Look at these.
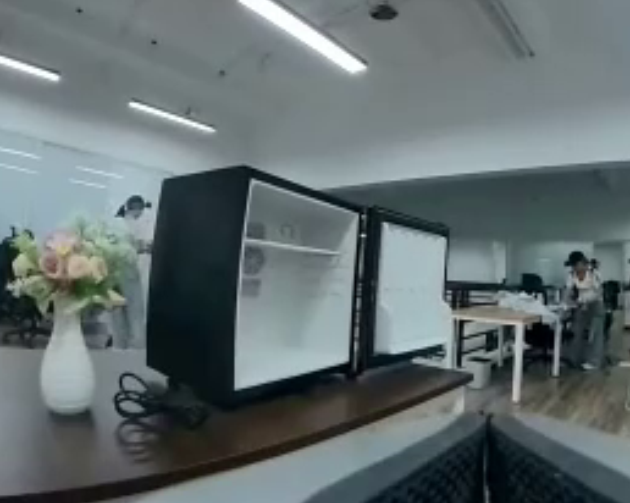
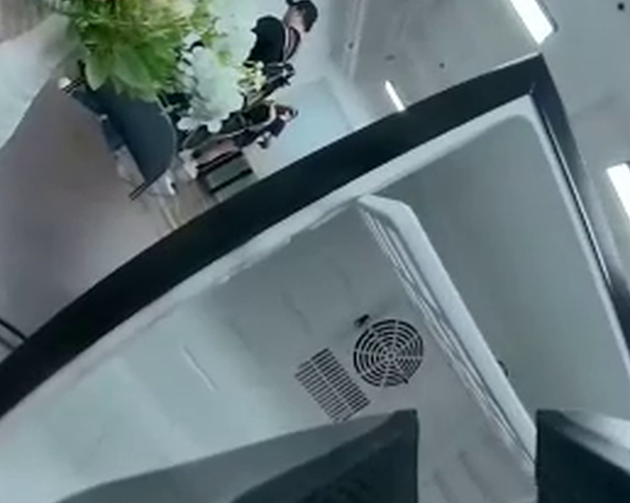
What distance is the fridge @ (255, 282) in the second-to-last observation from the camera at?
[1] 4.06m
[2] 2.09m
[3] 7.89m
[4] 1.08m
[4] 1.08m
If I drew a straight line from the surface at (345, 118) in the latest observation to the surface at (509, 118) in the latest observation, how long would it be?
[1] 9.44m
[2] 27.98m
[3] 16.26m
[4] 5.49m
[4] 5.49m
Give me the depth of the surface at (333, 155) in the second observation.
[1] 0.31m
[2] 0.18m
[2] 0.18m
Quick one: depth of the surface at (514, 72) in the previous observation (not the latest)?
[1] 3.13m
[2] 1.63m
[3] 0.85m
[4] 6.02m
[1] 3.13m
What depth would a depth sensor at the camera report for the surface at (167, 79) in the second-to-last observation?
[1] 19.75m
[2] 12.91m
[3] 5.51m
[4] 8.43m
[3] 5.51m
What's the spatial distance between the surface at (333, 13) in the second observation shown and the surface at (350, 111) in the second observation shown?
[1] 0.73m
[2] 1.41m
[2] 1.41m
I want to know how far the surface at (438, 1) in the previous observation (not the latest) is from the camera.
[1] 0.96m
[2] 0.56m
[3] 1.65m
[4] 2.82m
[4] 2.82m
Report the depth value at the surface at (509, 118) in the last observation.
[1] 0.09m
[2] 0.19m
[2] 0.19m
